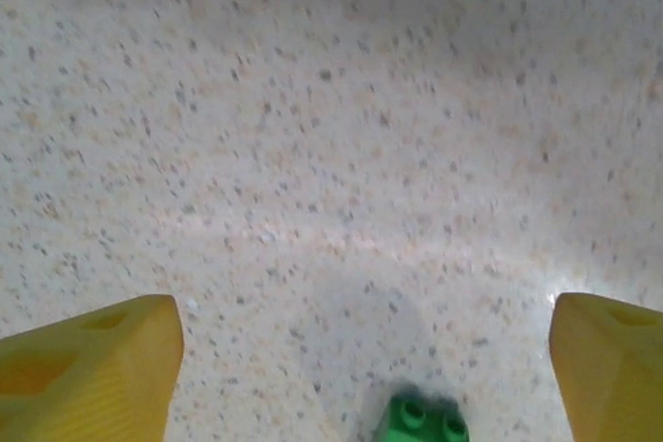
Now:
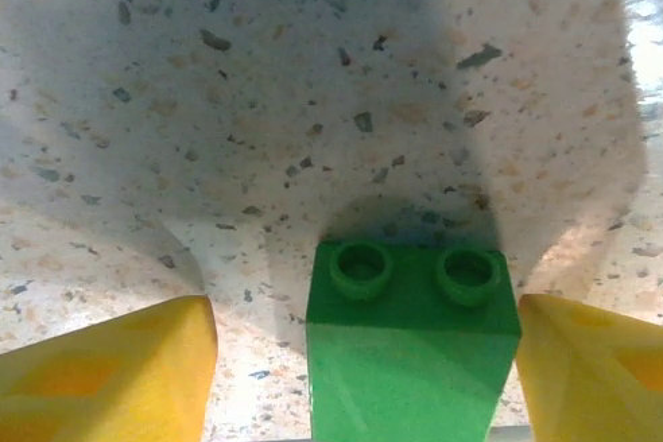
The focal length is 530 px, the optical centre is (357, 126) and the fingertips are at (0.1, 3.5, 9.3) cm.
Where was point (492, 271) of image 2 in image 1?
[464, 432]
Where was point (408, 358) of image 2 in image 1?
out of view
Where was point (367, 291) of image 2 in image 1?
[415, 425]
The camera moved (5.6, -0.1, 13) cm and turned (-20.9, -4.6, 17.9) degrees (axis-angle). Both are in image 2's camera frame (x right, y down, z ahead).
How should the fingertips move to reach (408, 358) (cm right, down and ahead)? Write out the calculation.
Same point in image 1: out of view, so can't triangulate
Depth by eye ~ 8.0 cm
Right of the camera = (x - centre x) * depth / focal length = (408 - 357) * 8.0 / 530 = 0.8 cm
Down from the camera = (y - centre y) * depth / focal length = (358 - 126) * 8.0 / 530 = 3.5 cm
Offset = (right, down, depth) - fingertips = (0.8, 3.5, 8.0) - (0.1, 3.5, 9.3) = (0.7, 0.0, -1.3) cm
Would the fingertips close on that exact spot? yes
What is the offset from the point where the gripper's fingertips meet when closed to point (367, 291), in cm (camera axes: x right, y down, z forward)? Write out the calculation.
Same point in image 1: (415, 425)
Lens distortion: small
Corrected for the turn = (415, 425) rotated by (20.9, 4.6, -17.9) degrees = (502, 177)
Disparity in x = 502 - 367 = 135 px
Pixels from centre = 502 - 357 = 145 px
Depth = (focal length * move right - pixels from centre * move ahead) / disparity = (530 * 5.6 - 145 * 13) / 135 = (2968 - 1885) / 135 = 1083 / 135 = 8.0 cm
Right of the camera = (x - centre x) * depth / focal length = (367 - 357) * 8.0 / 530 = 0.2 cm
Down from the camera = (y - centre y) * depth / focal length = (291 - 126) * 8.0 / 530 = 2.5 cm
Offset = (right, down, depth) - fingertips = (0.2, 2.5, 8.0) - (0.1, 3.5, 9.3) = (0.1, -1.0, -1.3) cm
Would the fingertips close on that exact spot? maybe
